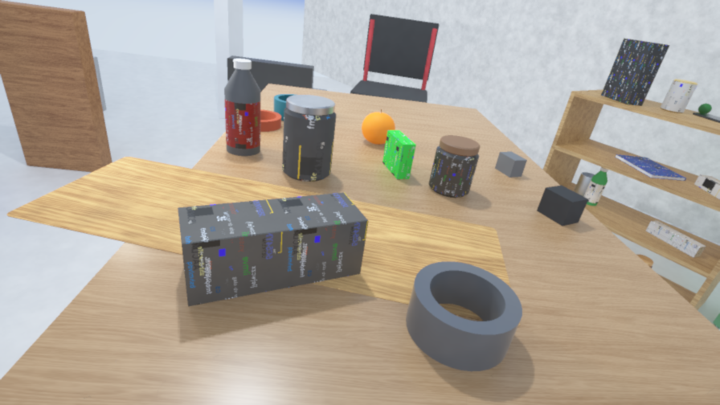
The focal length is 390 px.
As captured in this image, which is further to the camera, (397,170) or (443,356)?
(397,170)

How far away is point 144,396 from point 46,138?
209.2 cm

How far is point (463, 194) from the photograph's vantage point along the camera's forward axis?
2.314ft

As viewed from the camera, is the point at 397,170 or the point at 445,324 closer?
the point at 445,324

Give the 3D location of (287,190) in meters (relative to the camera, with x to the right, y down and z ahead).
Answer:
(-0.121, -0.021, 0.655)

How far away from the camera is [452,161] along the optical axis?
2.213 feet

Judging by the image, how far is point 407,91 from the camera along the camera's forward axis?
2.404m

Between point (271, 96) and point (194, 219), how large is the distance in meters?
0.854

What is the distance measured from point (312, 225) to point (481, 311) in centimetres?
20.9

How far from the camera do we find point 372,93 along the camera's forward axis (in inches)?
87.50

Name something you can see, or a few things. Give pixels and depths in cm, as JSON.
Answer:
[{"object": "box", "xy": [398, 154], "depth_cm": 73.7}, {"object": "jar", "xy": [308, 137], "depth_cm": 65.0}, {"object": "bottle", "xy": [243, 111], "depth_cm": 71.8}]

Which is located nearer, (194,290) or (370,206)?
(194,290)

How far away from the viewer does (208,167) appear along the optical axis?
2.281 ft

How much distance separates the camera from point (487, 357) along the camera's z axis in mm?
366

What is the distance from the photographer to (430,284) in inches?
16.33

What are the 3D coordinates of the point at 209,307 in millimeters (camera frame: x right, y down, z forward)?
(-155, 108, 404)

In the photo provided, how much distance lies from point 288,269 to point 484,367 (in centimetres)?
22.0

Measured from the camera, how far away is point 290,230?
40.7cm
